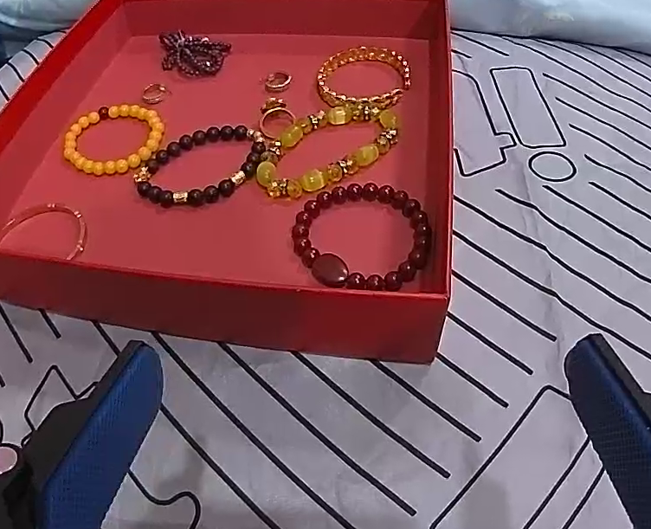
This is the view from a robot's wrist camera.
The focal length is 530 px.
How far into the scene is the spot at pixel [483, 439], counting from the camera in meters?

about 0.190 m

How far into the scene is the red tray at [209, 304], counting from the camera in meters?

about 0.193 m

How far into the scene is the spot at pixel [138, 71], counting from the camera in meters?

about 0.341 m

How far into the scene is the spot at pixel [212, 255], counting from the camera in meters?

about 0.248 m

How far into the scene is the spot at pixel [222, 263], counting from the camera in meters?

about 0.245 m

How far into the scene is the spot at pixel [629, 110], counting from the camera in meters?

about 0.289 m

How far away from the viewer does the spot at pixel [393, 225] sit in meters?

about 0.250 m

